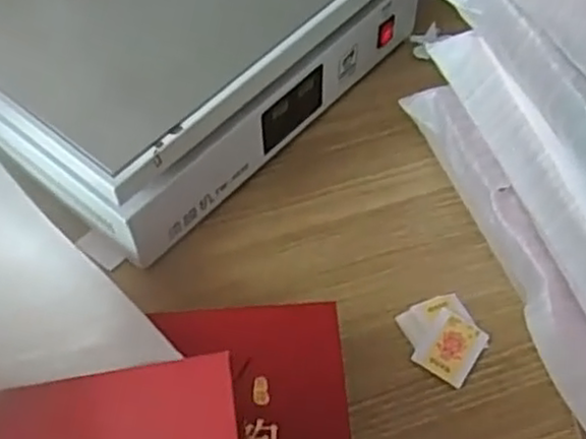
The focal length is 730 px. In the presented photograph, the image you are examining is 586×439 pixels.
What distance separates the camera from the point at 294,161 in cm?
75.3

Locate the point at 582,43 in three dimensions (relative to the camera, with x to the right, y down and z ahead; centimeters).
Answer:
(20.1, -12.2, 50.8)

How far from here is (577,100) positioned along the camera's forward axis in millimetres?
517

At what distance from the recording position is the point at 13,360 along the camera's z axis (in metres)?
0.464

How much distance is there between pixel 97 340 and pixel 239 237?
0.219 m

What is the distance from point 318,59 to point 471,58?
0.146m

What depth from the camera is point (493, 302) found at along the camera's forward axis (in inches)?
25.55

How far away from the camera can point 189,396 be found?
41.6 cm

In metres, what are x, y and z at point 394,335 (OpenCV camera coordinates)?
(0.088, 0.101, 0.636)

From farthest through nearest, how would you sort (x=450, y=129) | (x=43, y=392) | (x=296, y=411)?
(x=450, y=129), (x=296, y=411), (x=43, y=392)

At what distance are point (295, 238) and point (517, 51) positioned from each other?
264 mm

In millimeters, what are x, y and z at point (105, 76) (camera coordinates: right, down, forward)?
(-160, -122, 625)

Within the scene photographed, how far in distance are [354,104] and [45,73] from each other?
32.5 cm

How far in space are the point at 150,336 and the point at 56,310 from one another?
7.4 centimetres

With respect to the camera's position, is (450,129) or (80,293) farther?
(450,129)

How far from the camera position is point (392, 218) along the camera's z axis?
0.707m

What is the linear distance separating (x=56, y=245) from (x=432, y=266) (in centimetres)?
33.6

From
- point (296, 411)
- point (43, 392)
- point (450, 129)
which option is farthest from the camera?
point (450, 129)

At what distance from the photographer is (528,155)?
1.918 feet

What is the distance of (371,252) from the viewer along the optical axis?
0.686 meters

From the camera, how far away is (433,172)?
2.424 ft

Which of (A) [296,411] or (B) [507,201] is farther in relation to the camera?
(B) [507,201]
